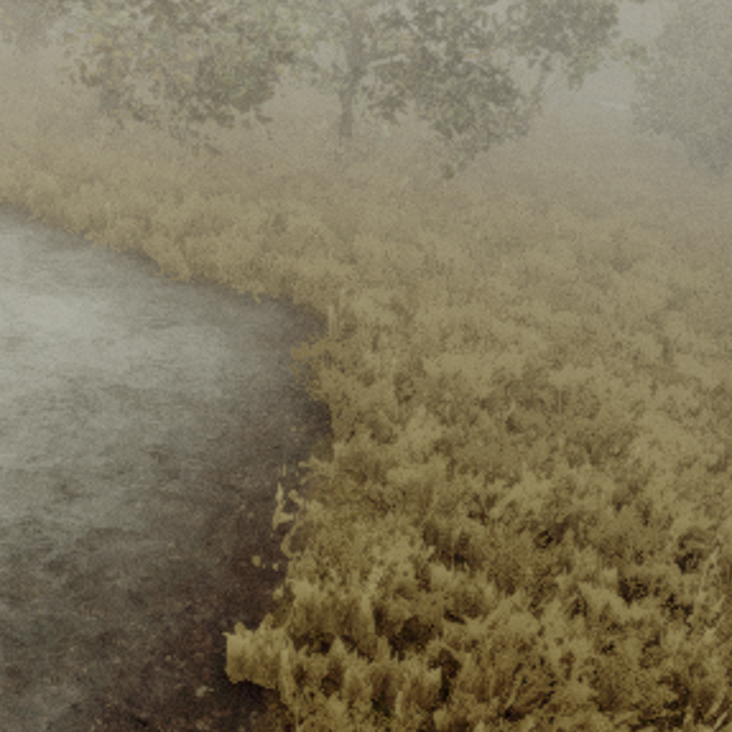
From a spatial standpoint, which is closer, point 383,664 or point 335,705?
point 335,705

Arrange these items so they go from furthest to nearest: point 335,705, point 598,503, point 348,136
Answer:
point 348,136, point 598,503, point 335,705

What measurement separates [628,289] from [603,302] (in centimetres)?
70

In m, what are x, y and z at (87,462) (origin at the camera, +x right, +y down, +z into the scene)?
(-2.21, 0.73, 6.39)

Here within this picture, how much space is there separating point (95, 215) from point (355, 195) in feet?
15.2

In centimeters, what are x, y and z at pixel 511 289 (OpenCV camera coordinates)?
(180, -105, 1071)

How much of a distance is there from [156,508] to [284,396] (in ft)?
7.03

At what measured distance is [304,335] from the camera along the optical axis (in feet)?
30.4

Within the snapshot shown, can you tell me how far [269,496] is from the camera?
6.52 meters

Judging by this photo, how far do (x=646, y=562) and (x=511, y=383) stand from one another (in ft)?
9.52

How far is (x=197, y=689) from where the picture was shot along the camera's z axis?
482 cm

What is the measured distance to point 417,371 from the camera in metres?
8.11

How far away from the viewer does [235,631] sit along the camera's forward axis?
500 centimetres

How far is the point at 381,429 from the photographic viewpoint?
7525 millimetres

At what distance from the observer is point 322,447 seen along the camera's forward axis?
7.30 m

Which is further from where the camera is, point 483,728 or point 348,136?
point 348,136

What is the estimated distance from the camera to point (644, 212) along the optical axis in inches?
636

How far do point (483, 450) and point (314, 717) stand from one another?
108 inches

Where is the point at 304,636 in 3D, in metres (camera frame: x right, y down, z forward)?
(-0.42, 1.61, 5.36)

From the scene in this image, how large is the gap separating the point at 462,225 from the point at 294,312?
15.9 feet

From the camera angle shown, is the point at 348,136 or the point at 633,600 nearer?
the point at 633,600

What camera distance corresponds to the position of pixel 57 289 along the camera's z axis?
905 centimetres

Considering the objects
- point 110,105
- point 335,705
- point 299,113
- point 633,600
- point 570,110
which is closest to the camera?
point 335,705
